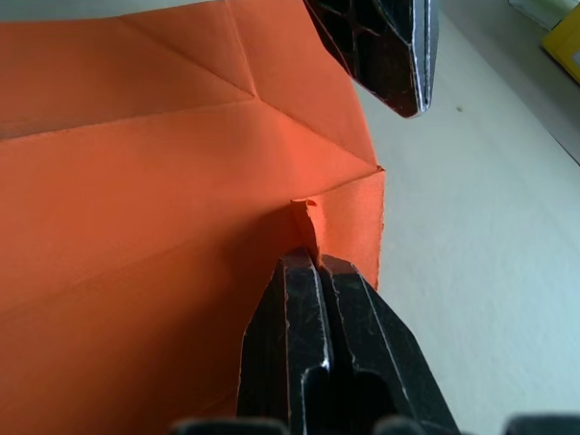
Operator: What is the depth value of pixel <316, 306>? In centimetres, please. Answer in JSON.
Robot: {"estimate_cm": 6.8}
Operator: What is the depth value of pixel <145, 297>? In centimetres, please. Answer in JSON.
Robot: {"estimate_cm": 8.7}
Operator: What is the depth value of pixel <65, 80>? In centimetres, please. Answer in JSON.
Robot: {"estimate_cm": 10.4}
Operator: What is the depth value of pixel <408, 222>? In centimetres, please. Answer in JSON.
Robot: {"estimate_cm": 13.3}
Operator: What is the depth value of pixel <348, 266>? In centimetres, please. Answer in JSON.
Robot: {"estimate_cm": 8.6}
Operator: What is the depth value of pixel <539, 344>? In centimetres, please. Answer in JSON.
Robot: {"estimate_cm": 12.6}
